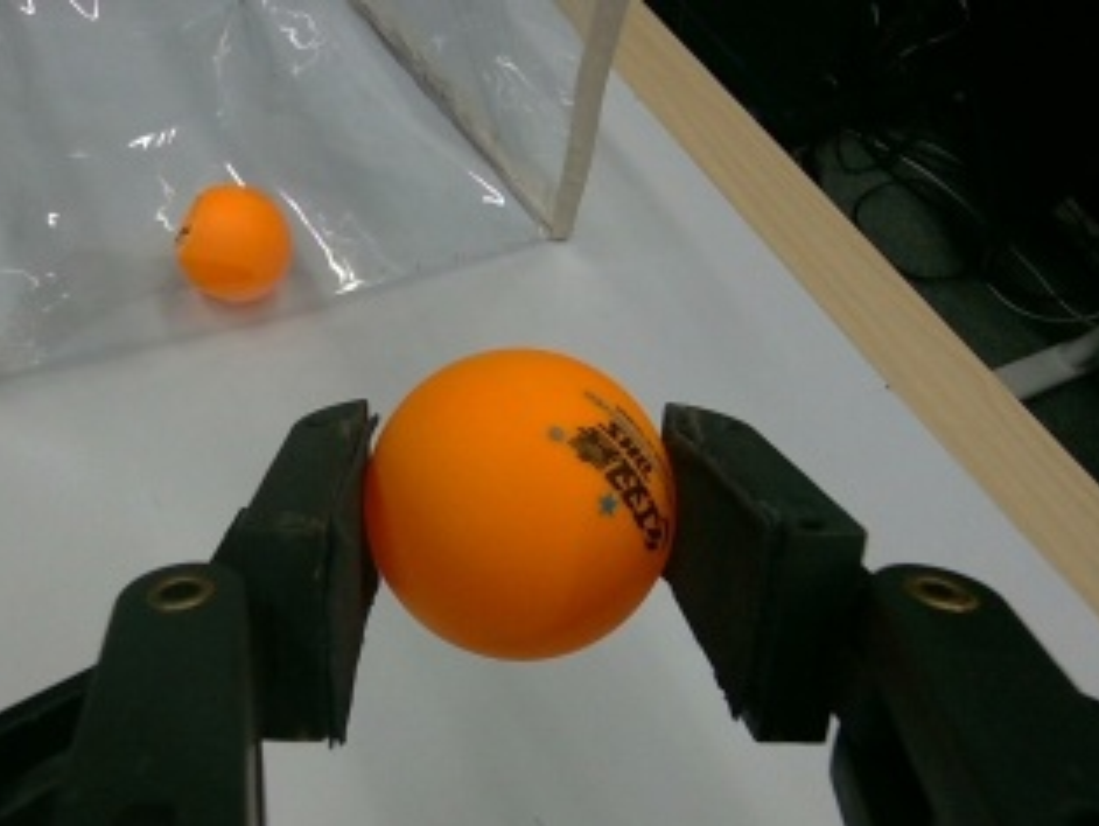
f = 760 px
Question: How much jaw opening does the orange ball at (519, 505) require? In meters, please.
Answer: 0.037

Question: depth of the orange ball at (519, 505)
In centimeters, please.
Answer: 8.2

